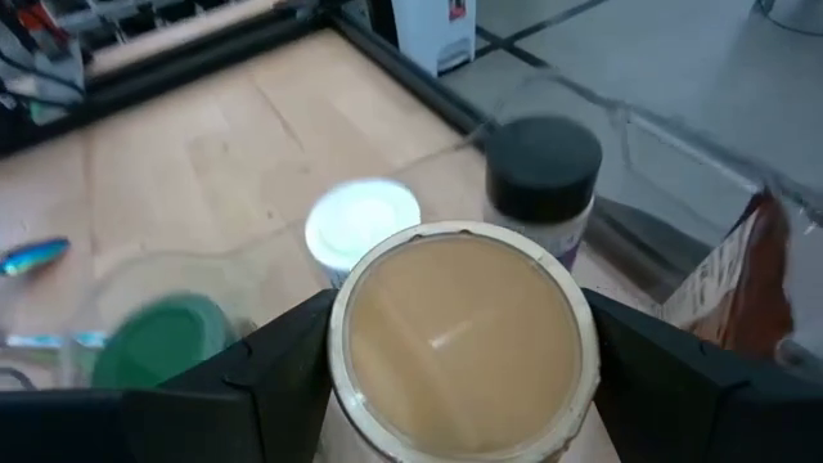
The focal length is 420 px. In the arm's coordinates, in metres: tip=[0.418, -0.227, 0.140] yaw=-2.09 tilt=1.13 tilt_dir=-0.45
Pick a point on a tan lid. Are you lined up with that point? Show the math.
Tan lid: pixel (459, 331)
Going straight down, the gripper lands at: (453, 304)
Gap right in the image ≈ 0.001 m
Gap up in the image ≈ -0.014 m
Image right, in the arm's axes = (cos(yaw), sin(yaw)) = (cos(-2.09), sin(-2.09)) = (-0.496, -0.868)
Image up, in the arm's axes = (-sin(yaw), cos(yaw)) = (0.868, -0.496)
Move = gap right · image right + gap up · image up = 0.001 · (-0.496, -0.868) + (-0.014) · (0.868, -0.496) = (-0.013, 0.006) m
Goal = tip + move = (0.418, -0.227) + (-0.013, 0.006) = (0.405, -0.221) m
Length of the move = √((-0.013)² + 0.006²) = 0.014 m
Lined up (within 0.02 m)? 0.014 < 0.02, so yes
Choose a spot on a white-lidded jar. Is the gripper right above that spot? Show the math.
White-lidded jar: pixel (363, 214)
Going straight down, the gripper lands at: (453, 304)
Gap right in the image ≈ -0.032 m
Gap up in the image ≈ 0.053 m
Image right, in the arm's axes = (cos(yaw), sin(yaw)) = (cos(-2.09), sin(-2.09)) = (-0.496, -0.868)
Image up, in the arm's axes = (-sin(yaw), cos(yaw)) = (0.868, -0.496)
Move = gap right · image right + gap up · image up = -0.032 · (-0.496, -0.868) + 0.053 · (0.868, -0.496) = (0.062, 0.001) m
Goal = tip + move = (0.418, -0.227) + (0.062, 0.001) = (0.480, -0.226) m
Length of the move = √(0.062² + 0.001²) = 0.062 m
Lined up (within 0.02 m)? 0.062 ≥ 0.02, so no
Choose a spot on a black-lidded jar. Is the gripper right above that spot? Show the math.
Black-lidded jar: pixel (543, 163)
Going straight down, the gripper lands at: (453, 304)
Gap right in the image ≈ 0.037 m
Gap up in the image ≈ 0.064 m
Image right, in the arm's axes = (cos(yaw), sin(yaw)) = (cos(-2.09), sin(-2.09)) = (-0.496, -0.868)
Image up, in the arm's axes = (-sin(yaw), cos(yaw)) = (0.868, -0.496)
Move = gap right · image right + gap up · image up = 0.037 · (-0.496, -0.868) + 0.064 · (0.868, -0.496) = (0.037, -0.064) m
Goal = tip + move = (0.418, -0.227) + (0.037, -0.064) = (0.455, -0.291) m
Length of the move = √(0.037² + (-0.064)²) = 0.074 m
Lined up (within 0.02 m)? 0.074 ≥ 0.02, so no
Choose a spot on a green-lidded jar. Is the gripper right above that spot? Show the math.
Green-lidded jar: pixel (162, 341)
Going straight down, the gripper lands at: (453, 304)
Gap right in the image ≈ -0.097 m
Gap up in the image ≈ 0.007 m, after correcting for the viewing angle (in raw pixels, the point is below the landing spot)
Image right, in the arm's axes = (cos(yaw), sin(yaw)) = (cos(-2.09), sin(-2.09)) = (-0.496, -0.868)
Image up, in the arm's axes = (-sin(yaw), cos(yaw)) = (0.868, -0.496)
Move = gap right · image right + gap up · image up = -0.097 · (-0.496, -0.868) + 0.007 · (0.868, -0.496) = (0.054, 0.081) m
Goal = tip + move = (0.418, -0.227) + (0.054, 0.081) = (0.472, -0.146) m
Length of the move = √(0.054² + 0.081²) = 0.097 m
Lined up (within 0.02 m)? 0.097 ≥ 0.02, so no
